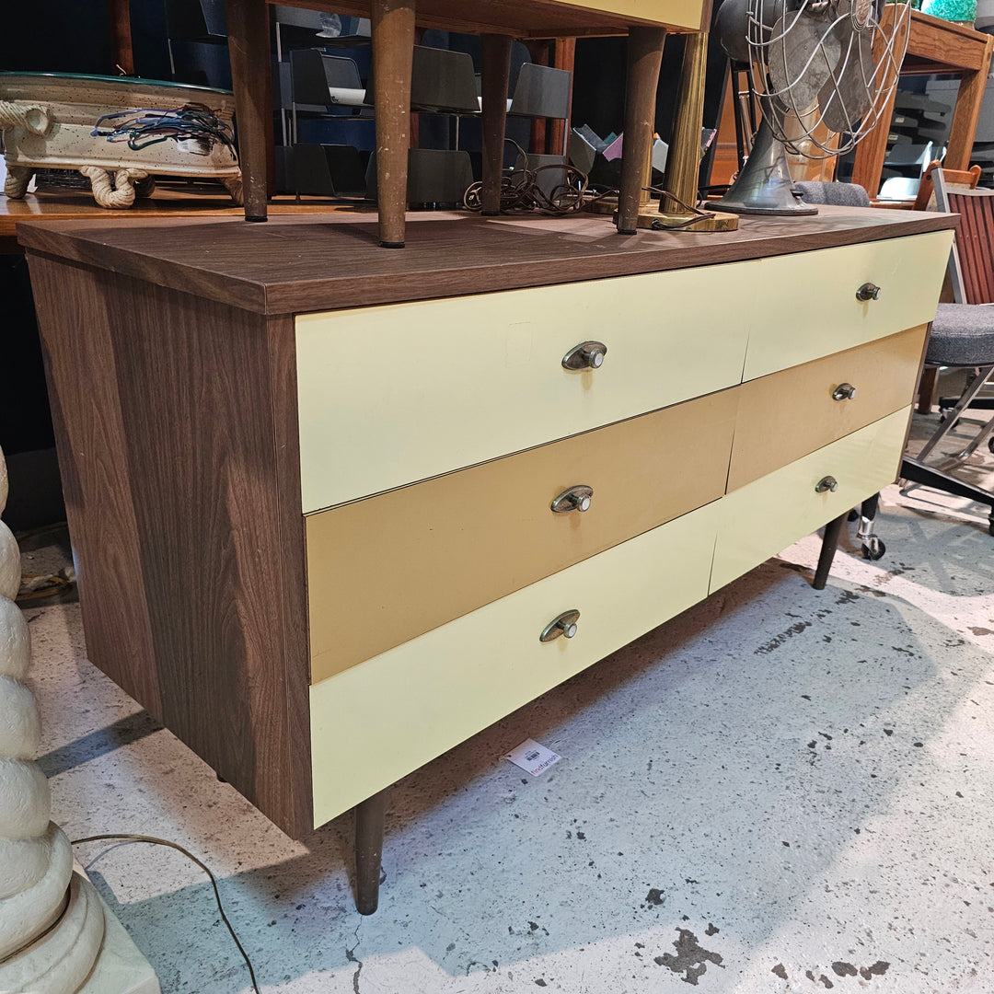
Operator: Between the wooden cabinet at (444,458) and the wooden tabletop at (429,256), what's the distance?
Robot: The segment joining the wooden cabinet at (444,458) and the wooden tabletop at (429,256) has a length of 0.24 metres.
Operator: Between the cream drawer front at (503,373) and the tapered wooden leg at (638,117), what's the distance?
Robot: The segment joining the cream drawer front at (503,373) and the tapered wooden leg at (638,117) has a length of 0.51 metres.
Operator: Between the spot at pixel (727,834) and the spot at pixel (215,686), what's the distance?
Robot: The segment joining the spot at pixel (727,834) and the spot at pixel (215,686) has a length of 0.78 metres.
